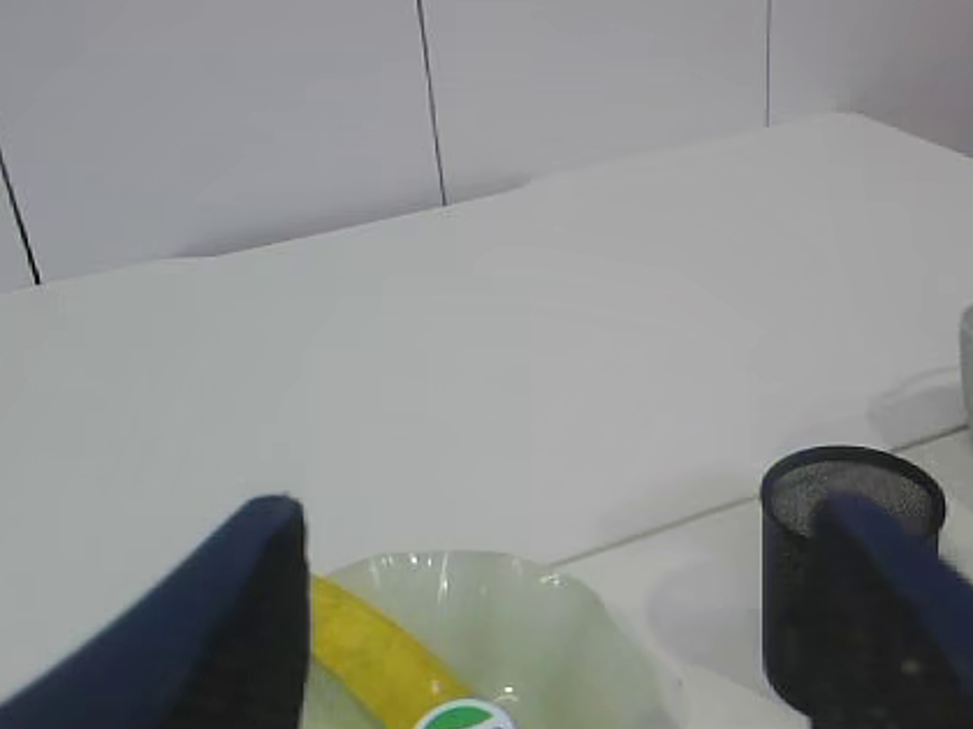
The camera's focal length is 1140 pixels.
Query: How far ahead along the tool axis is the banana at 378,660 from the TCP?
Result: 33.3 centimetres
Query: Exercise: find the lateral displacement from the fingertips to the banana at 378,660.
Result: 7.6 centimetres to the left
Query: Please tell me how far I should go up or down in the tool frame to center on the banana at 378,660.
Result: 28.8 centimetres down
